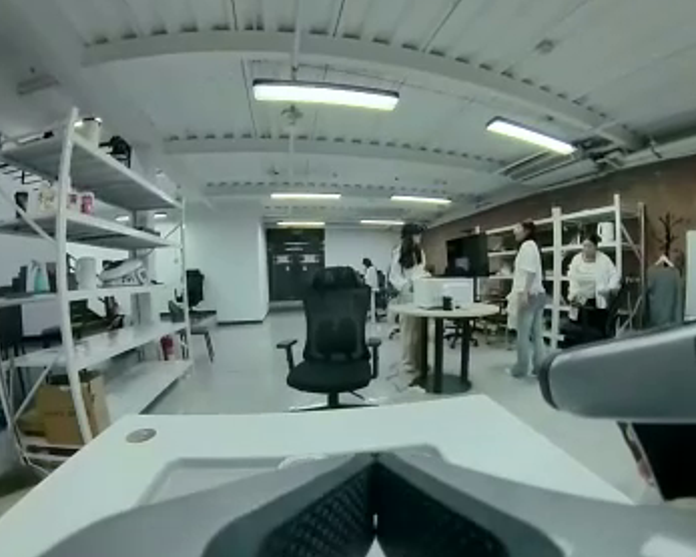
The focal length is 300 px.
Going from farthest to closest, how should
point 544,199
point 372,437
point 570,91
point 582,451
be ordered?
point 544,199
point 570,91
point 582,451
point 372,437

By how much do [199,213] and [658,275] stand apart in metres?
7.03

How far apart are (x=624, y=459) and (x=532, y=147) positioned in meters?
3.73

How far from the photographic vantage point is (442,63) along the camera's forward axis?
6.703 ft

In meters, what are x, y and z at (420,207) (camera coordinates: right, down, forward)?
(1.322, -1.342, 5.500)

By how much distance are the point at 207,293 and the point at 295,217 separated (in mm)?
2269

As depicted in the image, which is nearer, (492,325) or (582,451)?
(582,451)

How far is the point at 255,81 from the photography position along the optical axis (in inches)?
78.97

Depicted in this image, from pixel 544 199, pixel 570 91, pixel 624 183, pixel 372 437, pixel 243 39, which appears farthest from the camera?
pixel 544 199

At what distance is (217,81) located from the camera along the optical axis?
2.38 meters

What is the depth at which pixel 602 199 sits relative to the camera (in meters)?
3.21

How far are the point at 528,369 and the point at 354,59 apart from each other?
119.50 inches

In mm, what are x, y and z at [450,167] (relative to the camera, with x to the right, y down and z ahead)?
(1427, -1612, 4089)

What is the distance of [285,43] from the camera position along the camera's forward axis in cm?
183.8

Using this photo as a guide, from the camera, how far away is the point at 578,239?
338.1cm

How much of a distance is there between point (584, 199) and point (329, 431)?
15.434ft

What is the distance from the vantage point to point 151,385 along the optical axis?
7.066ft

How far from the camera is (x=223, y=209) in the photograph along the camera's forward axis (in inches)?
224.19

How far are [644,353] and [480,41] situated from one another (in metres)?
2.64

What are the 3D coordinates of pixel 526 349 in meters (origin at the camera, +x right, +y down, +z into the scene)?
(1.689, 0.657, 2.533)

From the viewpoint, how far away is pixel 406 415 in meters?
0.51

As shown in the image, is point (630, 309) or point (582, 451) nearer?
point (582, 451)

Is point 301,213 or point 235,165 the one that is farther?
point 301,213
